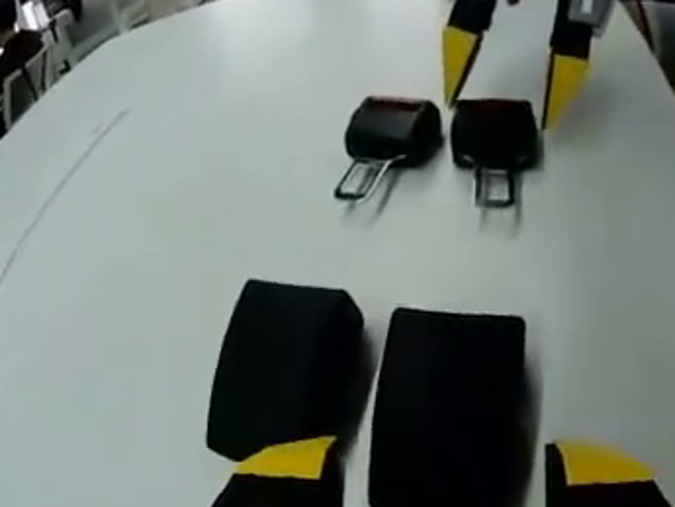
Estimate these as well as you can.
farther target (pixel (456, 24), pixel (351, 108)) ... pixel (351, 108)
pixel (282, 214) distance from lens ... 9.4 in
sensor-to-pixel (202, 149) distance ... 12.1 in
